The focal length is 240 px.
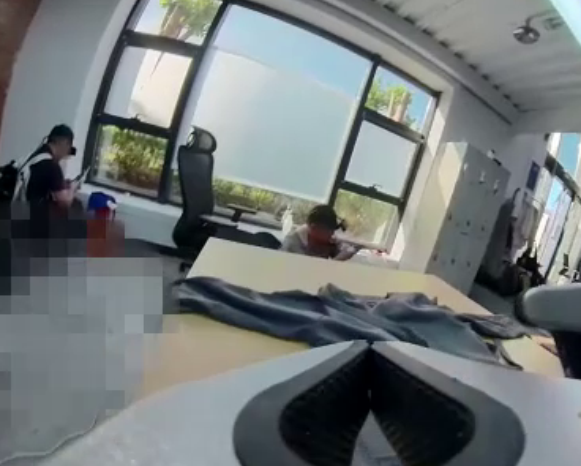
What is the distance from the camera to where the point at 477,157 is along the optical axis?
179.0 centimetres

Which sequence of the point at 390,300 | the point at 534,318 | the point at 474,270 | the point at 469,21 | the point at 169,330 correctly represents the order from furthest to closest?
the point at 474,270 > the point at 469,21 > the point at 390,300 > the point at 169,330 > the point at 534,318

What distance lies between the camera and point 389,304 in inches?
20.81

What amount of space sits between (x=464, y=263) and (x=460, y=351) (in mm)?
2304

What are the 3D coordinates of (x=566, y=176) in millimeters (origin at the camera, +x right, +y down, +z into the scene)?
(5751, -1259, 2818)

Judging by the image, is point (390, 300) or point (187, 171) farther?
point (187, 171)

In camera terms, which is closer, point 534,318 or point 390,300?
point 534,318

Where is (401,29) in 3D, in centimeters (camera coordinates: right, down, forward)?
(93.6, -201.2, 170.0)

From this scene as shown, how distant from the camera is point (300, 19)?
1.97 m

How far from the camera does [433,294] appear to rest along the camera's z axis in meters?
0.76

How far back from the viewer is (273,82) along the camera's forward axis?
2.19 m

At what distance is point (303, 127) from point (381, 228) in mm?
1493

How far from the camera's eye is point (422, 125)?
2410 mm

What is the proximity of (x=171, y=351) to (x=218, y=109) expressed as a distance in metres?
2.37

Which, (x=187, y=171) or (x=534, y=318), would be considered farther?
(x=187, y=171)

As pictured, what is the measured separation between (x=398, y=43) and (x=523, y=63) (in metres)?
1.33

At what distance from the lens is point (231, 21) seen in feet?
6.43

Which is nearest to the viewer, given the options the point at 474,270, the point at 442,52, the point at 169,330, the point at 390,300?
the point at 169,330

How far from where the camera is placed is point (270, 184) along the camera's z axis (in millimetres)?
2487

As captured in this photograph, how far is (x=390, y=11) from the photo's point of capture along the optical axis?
1.64 meters

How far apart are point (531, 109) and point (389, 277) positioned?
11.049 ft

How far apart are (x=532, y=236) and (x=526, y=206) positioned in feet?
1.45

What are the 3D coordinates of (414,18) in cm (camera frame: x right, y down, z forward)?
(103.1, -210.9, 159.4)
